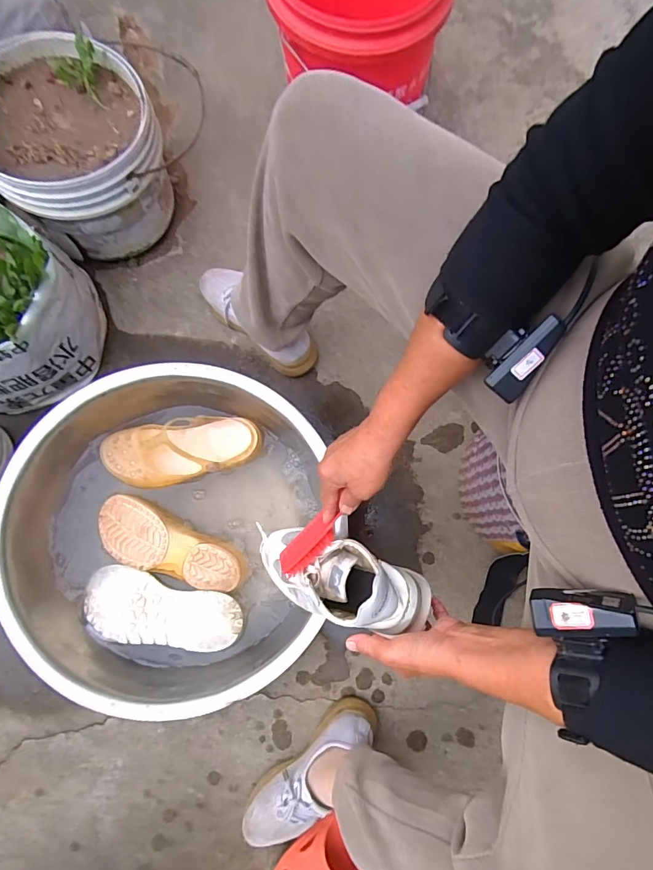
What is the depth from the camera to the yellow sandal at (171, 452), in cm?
64.9
